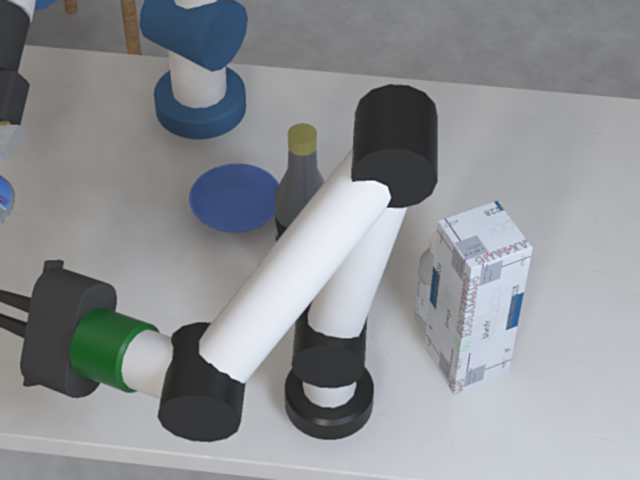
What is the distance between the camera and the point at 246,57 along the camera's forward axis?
9.525 feet

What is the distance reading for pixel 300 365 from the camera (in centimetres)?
130.8

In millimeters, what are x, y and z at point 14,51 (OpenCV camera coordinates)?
(-322, -199, 1416)

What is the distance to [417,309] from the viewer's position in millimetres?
1481

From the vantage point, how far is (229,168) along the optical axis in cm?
162.4

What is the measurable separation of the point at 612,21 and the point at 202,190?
1648 mm

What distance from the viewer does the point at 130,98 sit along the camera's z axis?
1.735 metres

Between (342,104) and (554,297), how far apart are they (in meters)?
0.396

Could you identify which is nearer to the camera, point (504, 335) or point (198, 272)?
point (504, 335)

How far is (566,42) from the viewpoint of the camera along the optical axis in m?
2.942

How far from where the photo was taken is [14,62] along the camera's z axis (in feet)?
4.645

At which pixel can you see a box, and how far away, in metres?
[476, 295], 1.313 metres

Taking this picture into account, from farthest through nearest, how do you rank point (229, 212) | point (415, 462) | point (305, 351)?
point (229, 212)
point (415, 462)
point (305, 351)

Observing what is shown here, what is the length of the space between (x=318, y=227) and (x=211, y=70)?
539 mm

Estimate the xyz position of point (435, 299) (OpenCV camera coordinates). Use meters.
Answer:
(0.120, 0.062, 1.392)

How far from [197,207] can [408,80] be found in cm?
35.6

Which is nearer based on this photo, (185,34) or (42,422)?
(42,422)

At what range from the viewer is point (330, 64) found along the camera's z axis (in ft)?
9.481
